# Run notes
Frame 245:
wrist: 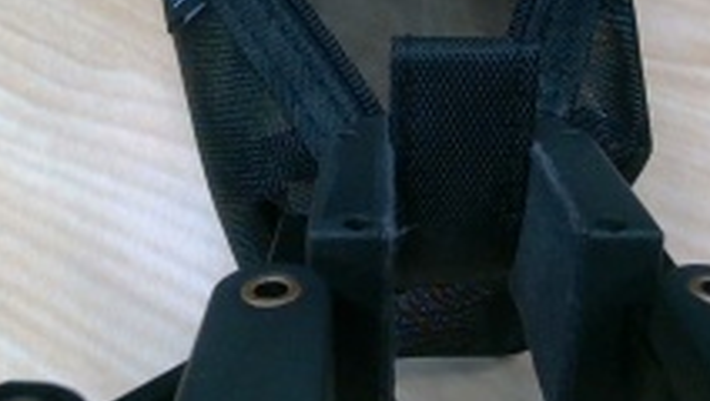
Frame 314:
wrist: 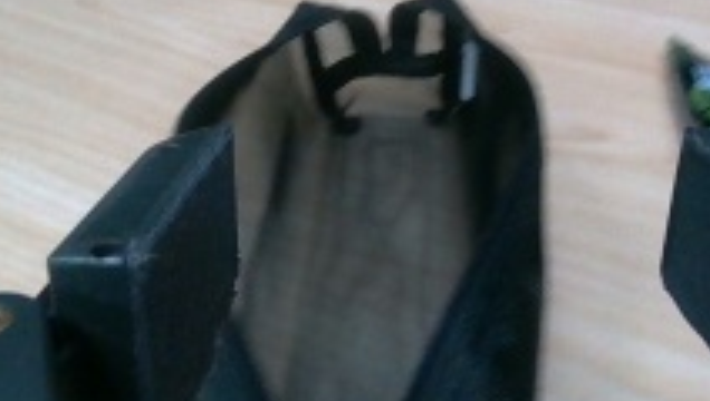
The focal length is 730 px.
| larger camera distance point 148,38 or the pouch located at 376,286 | Point 148,38. |
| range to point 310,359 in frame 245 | 2.5 inches. |
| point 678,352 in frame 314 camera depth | 8.9 inches. |
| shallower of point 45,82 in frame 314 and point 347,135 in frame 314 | Point 347,135 in frame 314. |
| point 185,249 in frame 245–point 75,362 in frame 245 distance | 1.3 inches. |
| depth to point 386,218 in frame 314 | 10.9 inches. |
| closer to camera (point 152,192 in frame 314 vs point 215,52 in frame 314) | Point 152,192 in frame 314. |
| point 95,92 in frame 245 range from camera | 8.1 inches. |
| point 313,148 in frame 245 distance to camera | 4.2 inches. |
